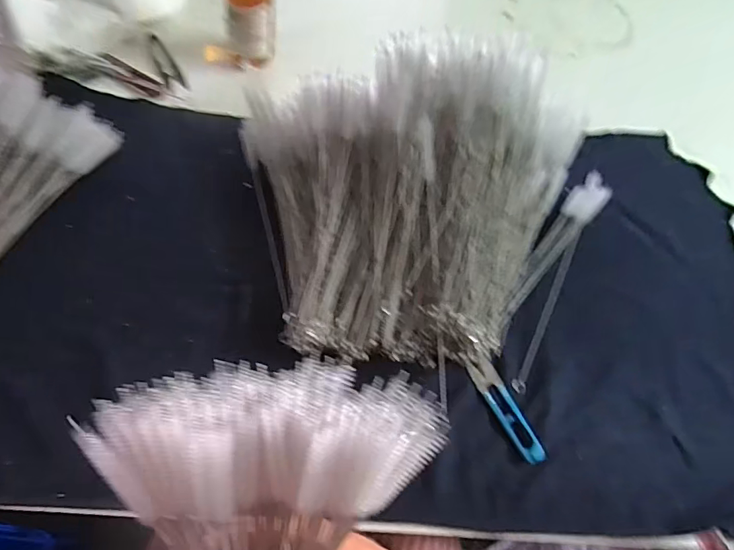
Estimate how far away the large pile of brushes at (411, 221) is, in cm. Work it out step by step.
Opposite edges: (241, 135), (583, 135)
Actual span: about 34.8 cm
Span in pixels = 583 - 241 = 342 px
Focal length: about 480 px
Distance = focal length * actual span / span in pixels = 480 * 34.8 / 342 = 48.8 cm
